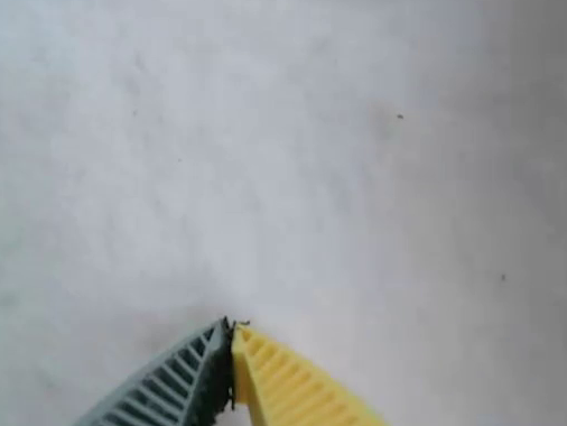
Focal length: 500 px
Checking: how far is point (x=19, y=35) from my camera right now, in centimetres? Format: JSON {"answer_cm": 16.8}
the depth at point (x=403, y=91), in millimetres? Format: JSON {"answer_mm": 158}
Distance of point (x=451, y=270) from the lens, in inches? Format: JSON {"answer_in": 5.7}
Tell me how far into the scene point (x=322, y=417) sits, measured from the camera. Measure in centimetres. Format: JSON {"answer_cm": 9.5}
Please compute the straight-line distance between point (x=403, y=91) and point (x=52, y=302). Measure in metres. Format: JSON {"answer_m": 0.124}
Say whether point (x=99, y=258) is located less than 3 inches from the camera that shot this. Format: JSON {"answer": false}
